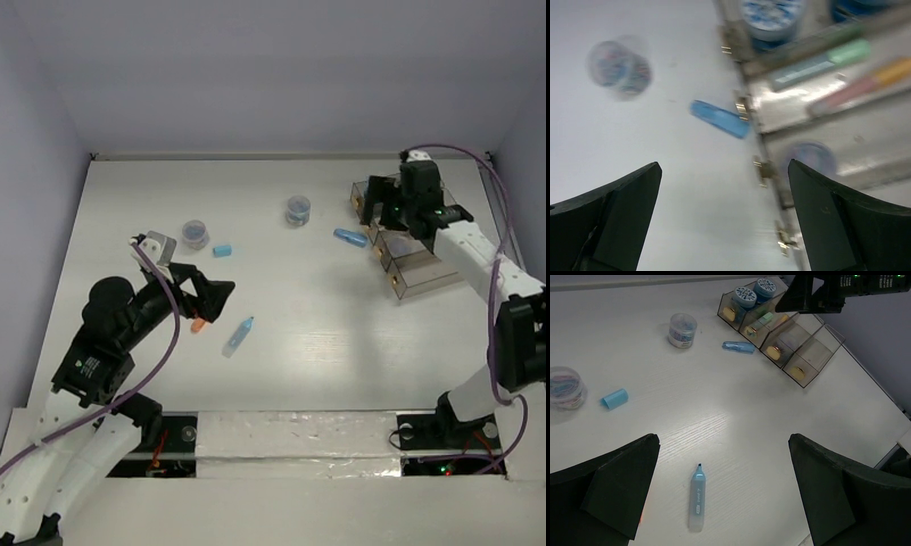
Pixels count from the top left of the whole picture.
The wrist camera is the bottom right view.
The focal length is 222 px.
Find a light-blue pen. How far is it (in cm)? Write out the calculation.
Position in the image: (697, 498)
Edges: (695, 531), (699, 463)
Span in pixels = √((699 − 695)² + (531 − 463)²) = 68 px
Actual span ≈ 10.6 cm
Depth = focal length × actual span ÷ span in pixels = 222 × 10.6 ÷ 68 = 34.6 cm
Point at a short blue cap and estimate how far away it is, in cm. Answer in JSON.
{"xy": [615, 398], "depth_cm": 38.3}
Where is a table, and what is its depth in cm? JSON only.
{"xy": [719, 405], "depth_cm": 46.6}
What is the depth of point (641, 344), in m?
0.477
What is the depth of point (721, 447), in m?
0.421
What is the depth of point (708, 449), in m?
0.412
